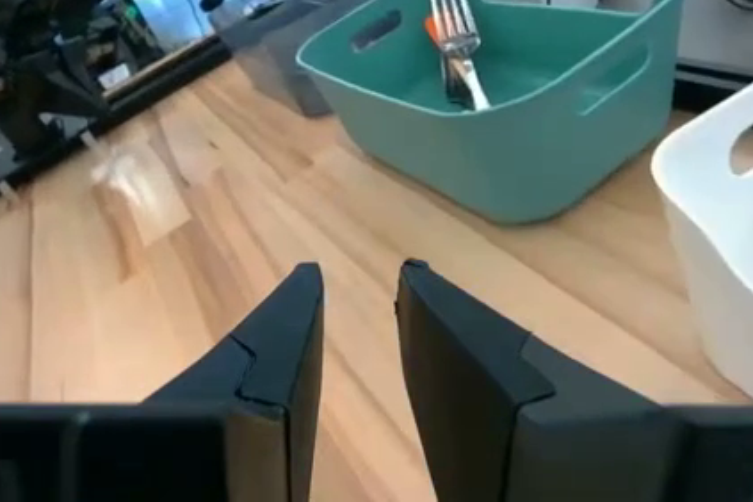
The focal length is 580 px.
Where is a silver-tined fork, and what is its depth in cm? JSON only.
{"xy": [460, 38], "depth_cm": 39.7}
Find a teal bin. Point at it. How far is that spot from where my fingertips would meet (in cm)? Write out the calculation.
Where the fingertips would meet: pixel (366, 281), depth ≈ 10.9 cm
Teal bin: pixel (515, 157), depth ≈ 25.6 cm
Forward = object depth - fingertip depth = 25.6 - 10.9 = 14.7 cm
Right of the fingertips ≈ 8.0 cm
Down from the fingertips ≈ -3.0 cm
Distance = sqrt(forward^2 + right^2 + down^2) = sqrt(14.7^2 + 8.0^2 + (-3.0)^2) = 17.0 cm
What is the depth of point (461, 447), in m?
0.079
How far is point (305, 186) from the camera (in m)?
0.407
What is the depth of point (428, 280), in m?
0.097
